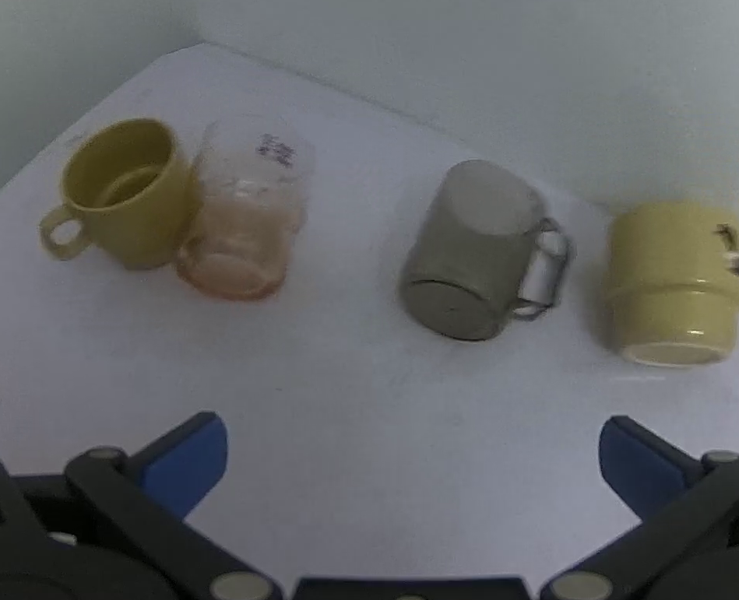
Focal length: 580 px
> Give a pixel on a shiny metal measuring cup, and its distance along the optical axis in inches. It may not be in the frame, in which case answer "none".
none
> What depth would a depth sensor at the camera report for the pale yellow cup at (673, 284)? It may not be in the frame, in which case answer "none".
The camera is 10.5 in from the pale yellow cup at (673, 284).
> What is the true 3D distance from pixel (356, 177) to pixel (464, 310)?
Around 6.1 in.
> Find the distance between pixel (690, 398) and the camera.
Around 11.7 in.
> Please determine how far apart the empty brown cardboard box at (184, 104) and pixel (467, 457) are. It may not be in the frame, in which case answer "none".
none
